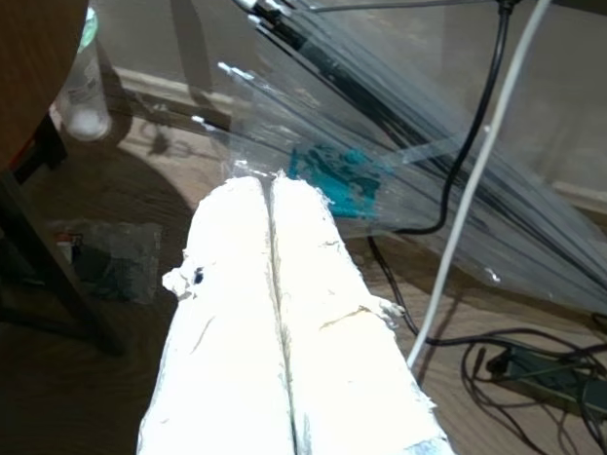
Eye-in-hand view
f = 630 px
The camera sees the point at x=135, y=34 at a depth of 725 millimetres.
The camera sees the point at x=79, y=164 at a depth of 821 millimetres.
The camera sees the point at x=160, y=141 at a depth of 844 millimetres.
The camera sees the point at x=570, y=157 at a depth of 726 millimetres.
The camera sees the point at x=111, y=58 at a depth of 780 millimetres.
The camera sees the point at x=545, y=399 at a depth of 725 millimetres.
